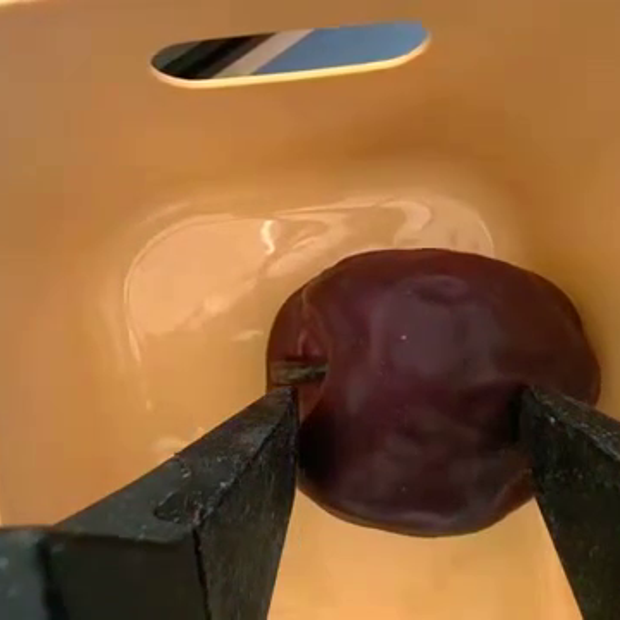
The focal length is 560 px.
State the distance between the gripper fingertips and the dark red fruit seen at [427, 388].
0.3 inches

